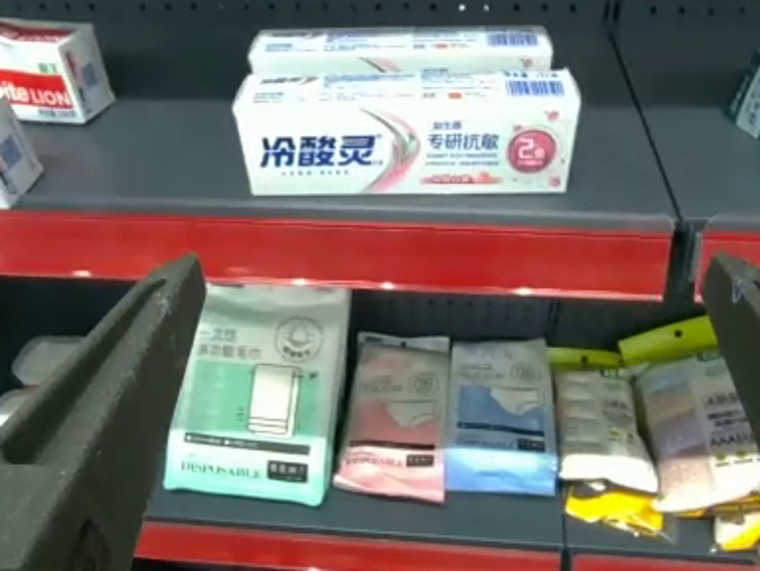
Input: Check the length of the toothpaste box @ (431,131). Use centimeters. Tell me briefly.
Output: Probably 18.3 cm.
Input: Could you tell me the width of the toothpaste box @ (431,131)? Use centimeters. Tell me briefly.
Output: Somewhere near 6.5 cm.
